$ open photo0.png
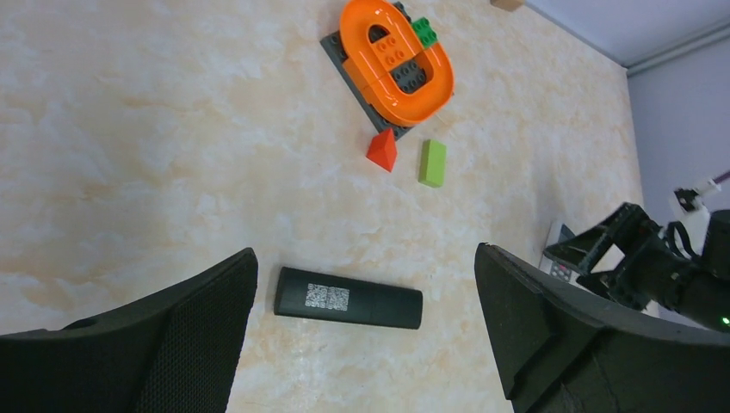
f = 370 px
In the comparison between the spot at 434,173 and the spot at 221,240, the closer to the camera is the spot at 221,240.
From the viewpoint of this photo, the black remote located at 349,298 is 33.4 centimeters away.
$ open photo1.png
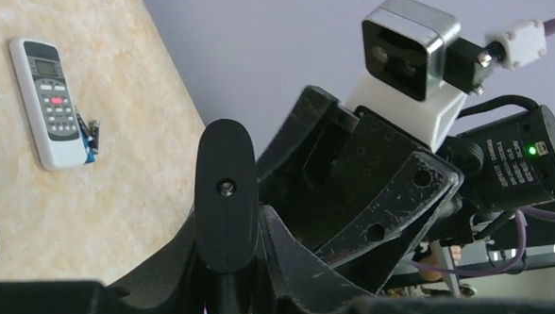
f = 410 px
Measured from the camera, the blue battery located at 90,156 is 43.3 centimeters away.
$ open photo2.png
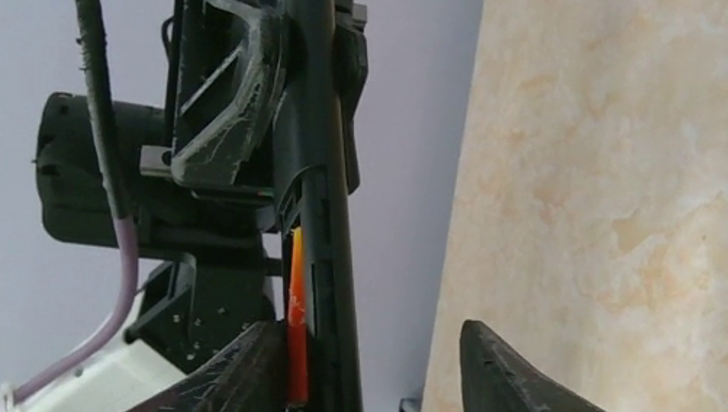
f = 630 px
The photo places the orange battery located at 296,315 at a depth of 14.0 centimeters.
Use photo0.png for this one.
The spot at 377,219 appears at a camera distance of 38.2 centimeters.
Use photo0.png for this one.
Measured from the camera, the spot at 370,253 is 37.2 centimeters away.
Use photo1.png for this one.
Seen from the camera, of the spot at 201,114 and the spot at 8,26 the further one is the spot at 201,114.
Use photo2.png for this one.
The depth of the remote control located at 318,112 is 15.5 centimeters.
